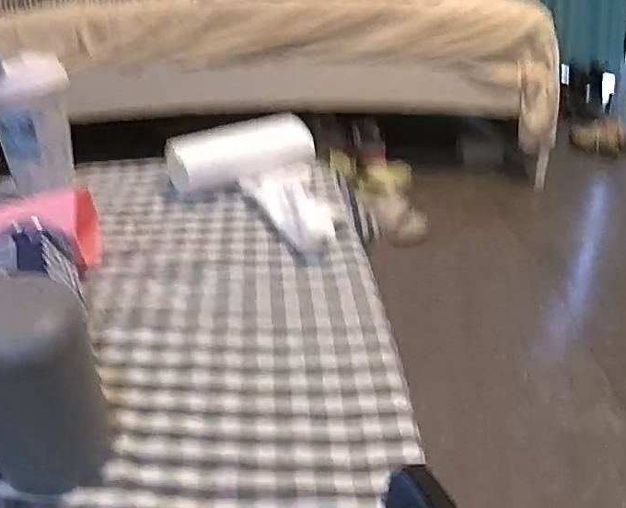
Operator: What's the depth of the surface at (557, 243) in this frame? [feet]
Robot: around 5.1 feet
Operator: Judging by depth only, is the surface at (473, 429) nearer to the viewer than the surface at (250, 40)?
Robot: yes
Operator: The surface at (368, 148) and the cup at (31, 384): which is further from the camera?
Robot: the surface at (368, 148)
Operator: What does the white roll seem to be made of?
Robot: It looks like it is made of paper, like a roll of paper towels.
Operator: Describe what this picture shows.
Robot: A low surface with a checked cloth holds a white roll, a crumpled white item, a grey rounded object, a pink item and a pale container, with a bed-like piece of furniture behind it.
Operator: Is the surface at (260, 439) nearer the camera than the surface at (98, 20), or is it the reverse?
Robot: the surface at (260, 439)
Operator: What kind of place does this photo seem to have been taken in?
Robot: It seems to be a room in a home, with a dark, shiny floor and a bed or couch draped in a tan cover.
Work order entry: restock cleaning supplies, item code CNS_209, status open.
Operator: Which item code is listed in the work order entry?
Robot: The item code listed is CNS_209.
